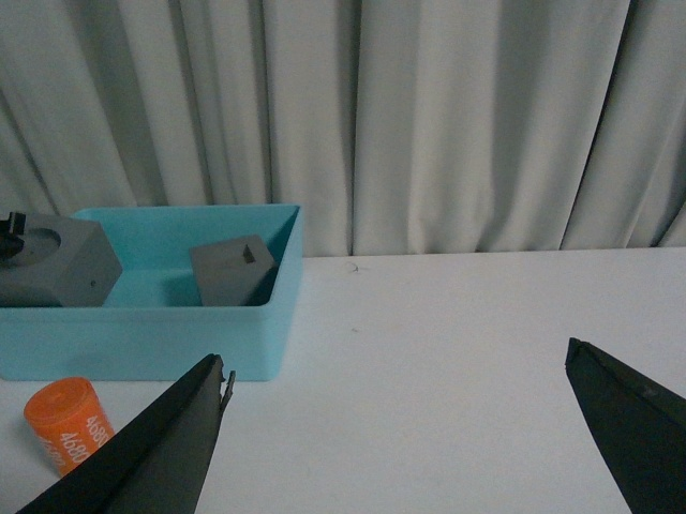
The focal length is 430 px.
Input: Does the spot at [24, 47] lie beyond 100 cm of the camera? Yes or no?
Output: no
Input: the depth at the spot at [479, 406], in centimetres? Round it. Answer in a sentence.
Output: The estimated depth of the spot at [479, 406] from the camera is 42 cm.
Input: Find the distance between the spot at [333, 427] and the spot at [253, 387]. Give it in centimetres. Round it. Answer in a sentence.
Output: The straight-line distance between the spot at [333, 427] and the spot at [253, 387] is 10 cm.
